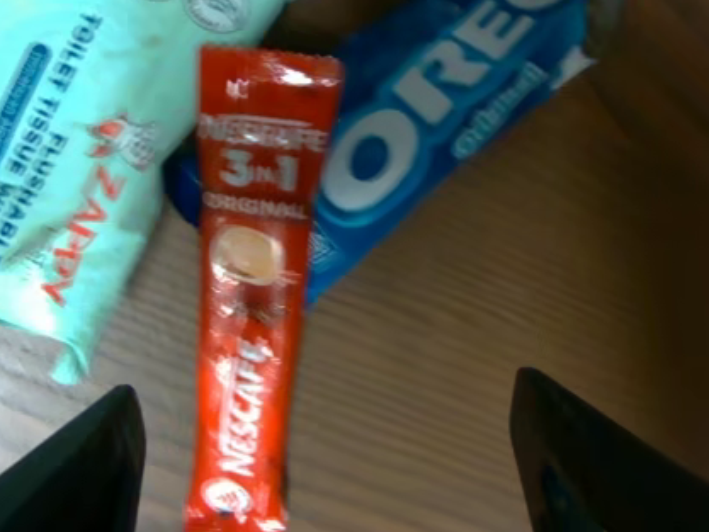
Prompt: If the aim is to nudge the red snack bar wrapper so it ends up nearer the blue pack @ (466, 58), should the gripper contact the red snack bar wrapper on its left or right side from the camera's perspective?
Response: Left

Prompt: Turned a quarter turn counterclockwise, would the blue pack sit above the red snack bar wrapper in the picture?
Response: Yes

